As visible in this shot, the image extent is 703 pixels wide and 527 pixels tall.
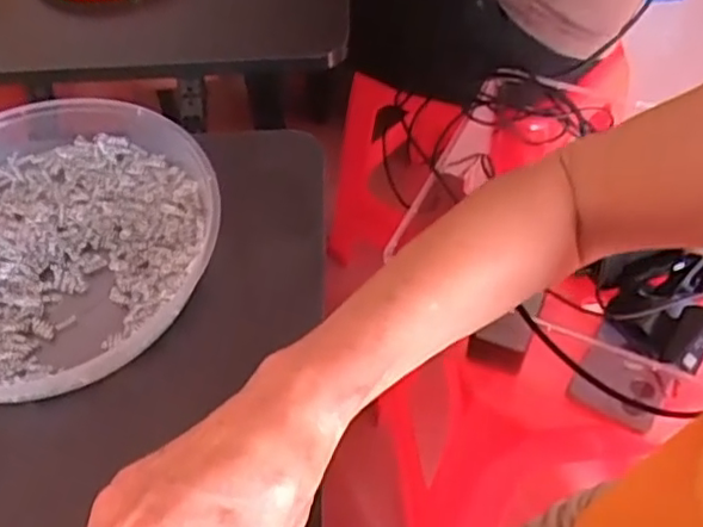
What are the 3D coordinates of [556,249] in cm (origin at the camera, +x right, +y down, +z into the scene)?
(10.0, -0.7, 36.8)

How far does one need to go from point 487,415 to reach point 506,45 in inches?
16.91

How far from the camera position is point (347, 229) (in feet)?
4.434

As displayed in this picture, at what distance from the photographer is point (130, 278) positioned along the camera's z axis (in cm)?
44.1

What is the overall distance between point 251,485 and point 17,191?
334 mm

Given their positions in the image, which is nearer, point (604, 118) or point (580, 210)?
point (580, 210)

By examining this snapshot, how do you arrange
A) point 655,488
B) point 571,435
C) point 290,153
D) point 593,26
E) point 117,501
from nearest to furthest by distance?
point 117,501
point 655,488
point 290,153
point 571,435
point 593,26

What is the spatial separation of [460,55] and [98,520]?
724mm

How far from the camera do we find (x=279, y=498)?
258 millimetres

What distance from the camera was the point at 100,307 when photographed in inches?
17.01

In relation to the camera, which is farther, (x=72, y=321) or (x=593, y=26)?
(x=593, y=26)

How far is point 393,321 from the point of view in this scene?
30.8 cm

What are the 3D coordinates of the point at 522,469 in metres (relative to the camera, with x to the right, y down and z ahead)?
(0.166, 0.202, 0.734)

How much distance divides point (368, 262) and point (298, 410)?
3.717 ft

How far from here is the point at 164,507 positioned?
24.4cm

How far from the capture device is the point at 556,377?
716mm

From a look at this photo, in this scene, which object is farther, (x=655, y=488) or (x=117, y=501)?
(x=655, y=488)

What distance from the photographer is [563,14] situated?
2.774 feet

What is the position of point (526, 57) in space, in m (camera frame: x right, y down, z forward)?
(0.207, -0.245, 0.884)

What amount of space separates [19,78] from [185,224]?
0.271 m

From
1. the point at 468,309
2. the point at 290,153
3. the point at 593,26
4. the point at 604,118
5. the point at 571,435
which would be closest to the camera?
the point at 468,309

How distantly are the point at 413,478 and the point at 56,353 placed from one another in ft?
2.010

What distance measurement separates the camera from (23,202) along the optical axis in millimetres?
478
